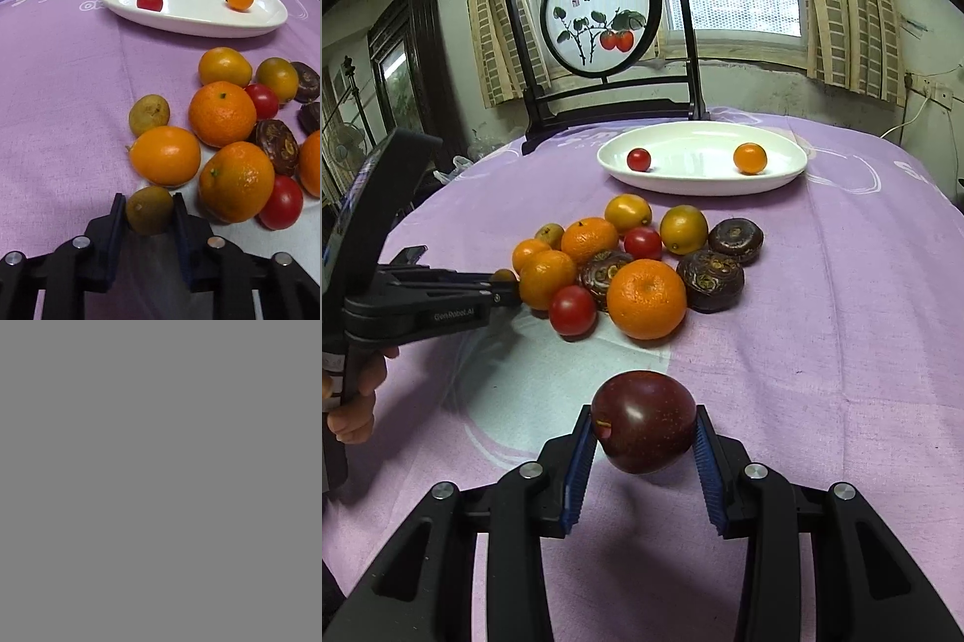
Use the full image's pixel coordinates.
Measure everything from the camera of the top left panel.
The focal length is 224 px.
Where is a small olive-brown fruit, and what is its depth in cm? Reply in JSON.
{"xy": [148, 210], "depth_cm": 10.5}
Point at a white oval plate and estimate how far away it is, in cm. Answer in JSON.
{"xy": [187, 22], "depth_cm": 17.4}
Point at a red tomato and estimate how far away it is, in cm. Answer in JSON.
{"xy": [149, 0], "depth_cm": 20.7}
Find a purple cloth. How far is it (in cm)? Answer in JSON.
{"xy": [23, 109], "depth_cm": 16.3}
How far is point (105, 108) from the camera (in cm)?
16.2
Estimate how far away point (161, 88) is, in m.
0.17
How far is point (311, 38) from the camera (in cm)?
22.7
